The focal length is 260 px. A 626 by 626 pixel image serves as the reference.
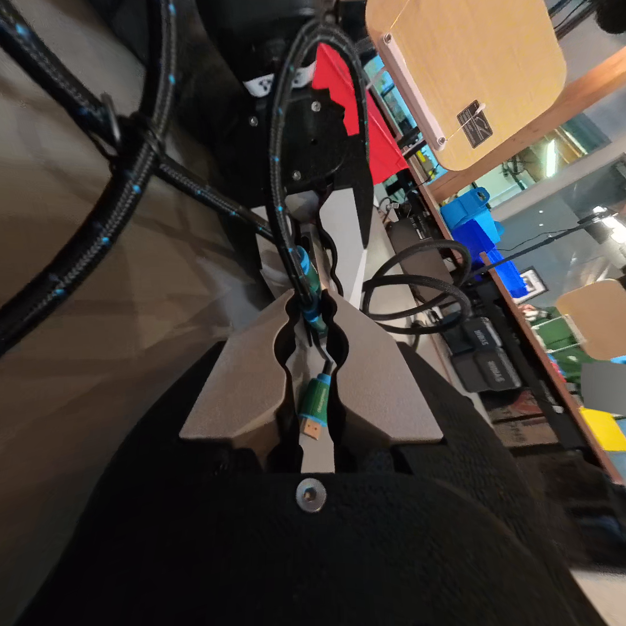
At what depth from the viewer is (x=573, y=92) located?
83.04 inches

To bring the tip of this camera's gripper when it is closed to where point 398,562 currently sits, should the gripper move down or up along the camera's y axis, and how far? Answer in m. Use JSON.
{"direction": "down", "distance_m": 0.053}

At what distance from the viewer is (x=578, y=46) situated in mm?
3030

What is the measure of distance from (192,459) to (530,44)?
2.435ft

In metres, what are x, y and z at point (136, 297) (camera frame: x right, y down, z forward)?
(-0.085, -0.008, 0.127)

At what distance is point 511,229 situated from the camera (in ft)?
11.260

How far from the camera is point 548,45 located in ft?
1.465

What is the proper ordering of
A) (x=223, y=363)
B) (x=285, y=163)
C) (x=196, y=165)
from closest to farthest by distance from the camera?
1. (x=223, y=363)
2. (x=285, y=163)
3. (x=196, y=165)

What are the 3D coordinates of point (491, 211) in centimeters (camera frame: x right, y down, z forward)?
(238.4, -135.7, 350.8)

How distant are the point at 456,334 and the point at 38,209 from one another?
600 mm

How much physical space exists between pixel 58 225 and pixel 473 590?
17.5cm

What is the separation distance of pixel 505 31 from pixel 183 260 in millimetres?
664

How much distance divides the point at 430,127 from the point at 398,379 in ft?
1.909

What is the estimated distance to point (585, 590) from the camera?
2.531m

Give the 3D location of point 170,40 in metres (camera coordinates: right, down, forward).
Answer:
(-0.033, -0.063, 0.060)

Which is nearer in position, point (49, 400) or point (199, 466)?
point (199, 466)

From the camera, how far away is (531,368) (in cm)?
136.5

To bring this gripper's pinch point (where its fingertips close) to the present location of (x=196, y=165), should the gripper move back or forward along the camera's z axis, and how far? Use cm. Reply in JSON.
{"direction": "forward", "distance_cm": 4.9}

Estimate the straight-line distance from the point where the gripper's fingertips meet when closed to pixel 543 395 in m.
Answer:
1.691

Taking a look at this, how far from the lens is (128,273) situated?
0.130 m

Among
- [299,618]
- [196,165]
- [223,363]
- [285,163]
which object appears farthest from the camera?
[196,165]

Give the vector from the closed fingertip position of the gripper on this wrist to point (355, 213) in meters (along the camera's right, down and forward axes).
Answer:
(0.028, -0.051, 0.018)

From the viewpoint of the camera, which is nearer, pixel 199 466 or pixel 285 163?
pixel 199 466

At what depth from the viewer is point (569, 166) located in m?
3.093

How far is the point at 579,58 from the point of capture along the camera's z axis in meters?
3.022

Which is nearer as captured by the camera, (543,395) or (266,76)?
(266,76)
